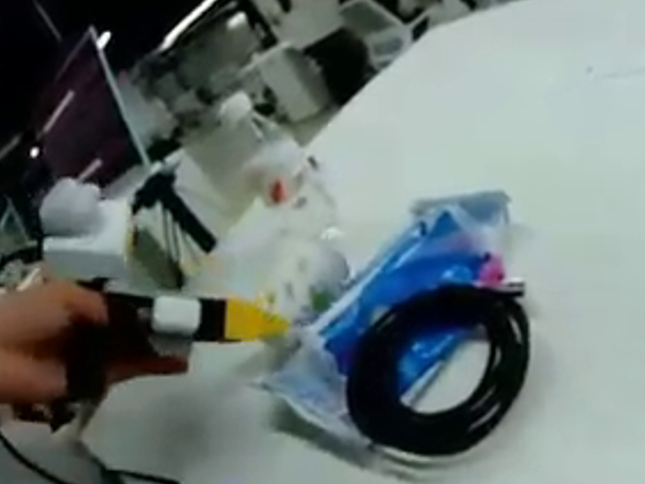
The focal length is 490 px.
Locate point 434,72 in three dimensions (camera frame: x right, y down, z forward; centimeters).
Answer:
(19.0, -30.9, 82.3)

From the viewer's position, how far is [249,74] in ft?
14.410

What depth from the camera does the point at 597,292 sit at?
25.6 cm

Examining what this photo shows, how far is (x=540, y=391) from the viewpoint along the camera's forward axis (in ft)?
0.756

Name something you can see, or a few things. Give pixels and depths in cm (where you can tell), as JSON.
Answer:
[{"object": "cable", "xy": [437, 372]}, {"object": "pack", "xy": [407, 276], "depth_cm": 32.7}]

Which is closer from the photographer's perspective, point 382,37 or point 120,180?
point 120,180

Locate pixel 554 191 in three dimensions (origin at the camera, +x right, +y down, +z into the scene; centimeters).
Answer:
(18.3, -4.4, 35.7)

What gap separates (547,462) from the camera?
7.75 inches

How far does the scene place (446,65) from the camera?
821mm

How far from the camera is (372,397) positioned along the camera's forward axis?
0.270 meters

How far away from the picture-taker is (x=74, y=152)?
0.781m

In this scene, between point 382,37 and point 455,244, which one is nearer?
point 455,244

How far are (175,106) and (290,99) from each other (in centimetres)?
149.7

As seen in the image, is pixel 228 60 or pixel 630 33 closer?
pixel 630 33

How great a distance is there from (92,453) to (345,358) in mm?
386

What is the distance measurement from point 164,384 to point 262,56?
404.5 centimetres

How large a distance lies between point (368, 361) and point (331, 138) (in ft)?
1.928

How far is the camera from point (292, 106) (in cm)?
423.3
